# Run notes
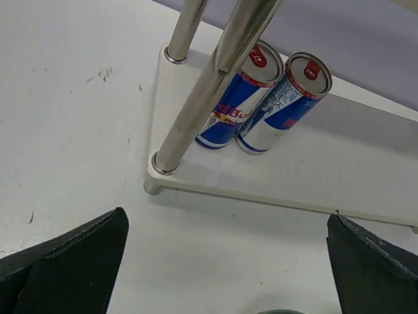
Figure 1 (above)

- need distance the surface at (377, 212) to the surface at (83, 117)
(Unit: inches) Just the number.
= 16.3
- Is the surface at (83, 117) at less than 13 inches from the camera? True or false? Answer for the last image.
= False.
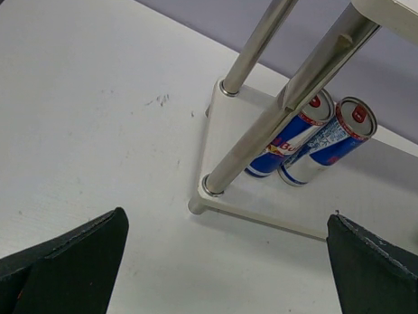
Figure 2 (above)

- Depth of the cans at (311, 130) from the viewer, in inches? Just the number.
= 14.6
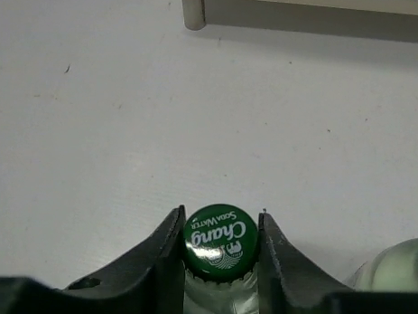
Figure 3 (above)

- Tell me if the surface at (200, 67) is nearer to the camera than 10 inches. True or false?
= False.
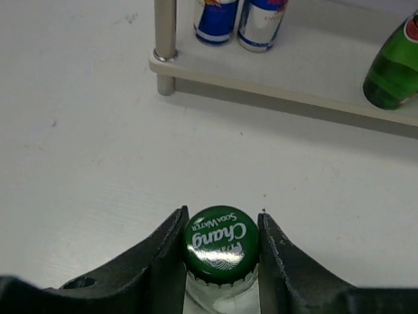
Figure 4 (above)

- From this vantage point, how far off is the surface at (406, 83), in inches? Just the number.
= 15.6
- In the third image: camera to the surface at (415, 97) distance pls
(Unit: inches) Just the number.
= 13.8
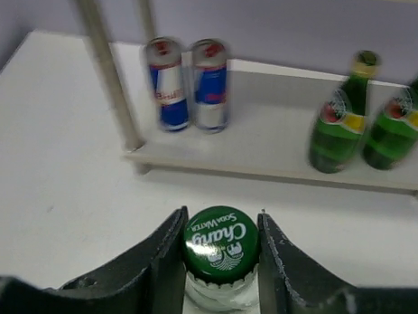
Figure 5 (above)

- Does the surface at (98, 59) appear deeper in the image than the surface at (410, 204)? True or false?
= False.
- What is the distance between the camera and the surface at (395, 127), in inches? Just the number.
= 17.0
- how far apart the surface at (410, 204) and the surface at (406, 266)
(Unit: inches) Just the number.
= 4.1
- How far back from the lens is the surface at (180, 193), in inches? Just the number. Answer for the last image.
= 22.3
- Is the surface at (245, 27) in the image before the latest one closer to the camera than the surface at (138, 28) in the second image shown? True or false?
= True.
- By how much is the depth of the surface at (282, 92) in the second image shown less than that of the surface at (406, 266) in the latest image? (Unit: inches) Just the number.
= 7.6
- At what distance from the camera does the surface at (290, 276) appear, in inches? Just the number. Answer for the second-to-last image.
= 3.2
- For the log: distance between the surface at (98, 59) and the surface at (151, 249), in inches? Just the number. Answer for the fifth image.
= 13.3
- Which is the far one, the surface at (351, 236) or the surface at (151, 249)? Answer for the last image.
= surface at (351, 236)
